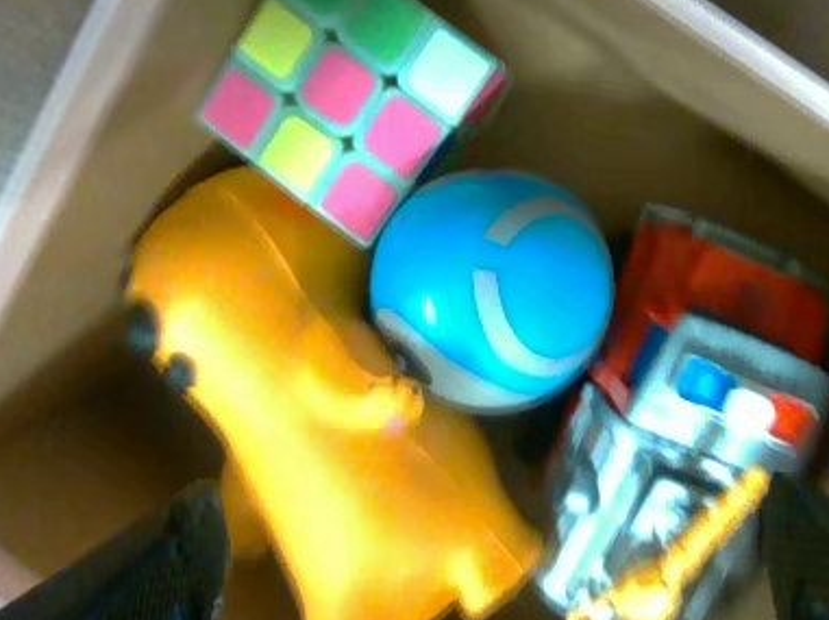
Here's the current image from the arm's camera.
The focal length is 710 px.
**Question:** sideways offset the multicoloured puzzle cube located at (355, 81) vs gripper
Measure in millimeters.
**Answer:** It comes to 30 mm to the left.

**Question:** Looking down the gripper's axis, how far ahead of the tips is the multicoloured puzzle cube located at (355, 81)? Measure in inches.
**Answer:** Roughly 4.1 in.

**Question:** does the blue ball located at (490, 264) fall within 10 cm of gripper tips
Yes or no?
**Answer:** yes

